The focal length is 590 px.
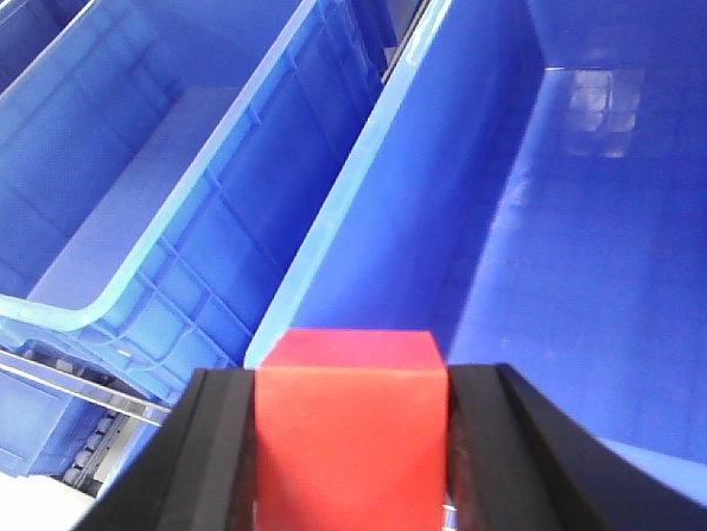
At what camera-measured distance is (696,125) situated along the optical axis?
50.3 centimetres

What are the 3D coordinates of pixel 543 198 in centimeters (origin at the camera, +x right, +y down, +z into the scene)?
(16.4, -5.8, 50.9)

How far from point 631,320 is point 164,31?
61.9 cm

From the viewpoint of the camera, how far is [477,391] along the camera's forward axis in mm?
101

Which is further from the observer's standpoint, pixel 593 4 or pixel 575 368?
pixel 593 4

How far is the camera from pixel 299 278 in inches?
12.57

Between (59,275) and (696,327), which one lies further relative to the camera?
(59,275)

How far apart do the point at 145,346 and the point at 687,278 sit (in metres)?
0.39

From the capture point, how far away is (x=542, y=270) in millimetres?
468

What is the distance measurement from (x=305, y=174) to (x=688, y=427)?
1.151 feet

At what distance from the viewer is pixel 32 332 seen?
0.43 meters

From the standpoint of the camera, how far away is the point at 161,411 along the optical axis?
499mm

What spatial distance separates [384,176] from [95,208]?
0.46 m

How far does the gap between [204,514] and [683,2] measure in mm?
599

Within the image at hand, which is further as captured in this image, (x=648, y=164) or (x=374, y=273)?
(x=648, y=164)

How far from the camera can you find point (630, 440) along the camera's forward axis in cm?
37.8

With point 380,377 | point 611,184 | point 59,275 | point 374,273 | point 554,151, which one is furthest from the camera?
point 59,275

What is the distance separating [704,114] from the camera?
0.51 meters

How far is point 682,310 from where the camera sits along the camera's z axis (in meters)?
0.41

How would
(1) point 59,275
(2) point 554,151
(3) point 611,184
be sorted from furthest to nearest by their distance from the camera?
1. (1) point 59,275
2. (2) point 554,151
3. (3) point 611,184

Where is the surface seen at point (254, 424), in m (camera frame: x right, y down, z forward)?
(-0.016, 0.026, 0.097)

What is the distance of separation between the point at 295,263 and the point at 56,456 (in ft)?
3.14

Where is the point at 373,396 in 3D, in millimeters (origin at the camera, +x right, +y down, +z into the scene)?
(3, 22, 99)
